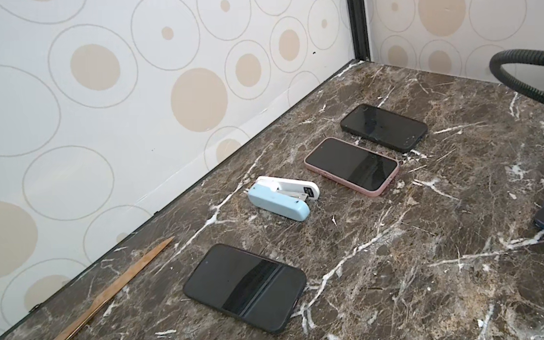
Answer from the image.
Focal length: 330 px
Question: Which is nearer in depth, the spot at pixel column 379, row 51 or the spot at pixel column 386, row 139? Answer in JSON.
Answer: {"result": "spot at pixel column 386, row 139"}

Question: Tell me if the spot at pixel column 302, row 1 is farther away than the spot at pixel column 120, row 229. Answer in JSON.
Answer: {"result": true}

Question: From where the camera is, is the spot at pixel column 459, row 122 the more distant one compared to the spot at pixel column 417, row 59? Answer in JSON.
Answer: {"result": false}

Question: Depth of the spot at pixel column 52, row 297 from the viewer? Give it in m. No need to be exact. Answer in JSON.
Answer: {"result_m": 0.55}

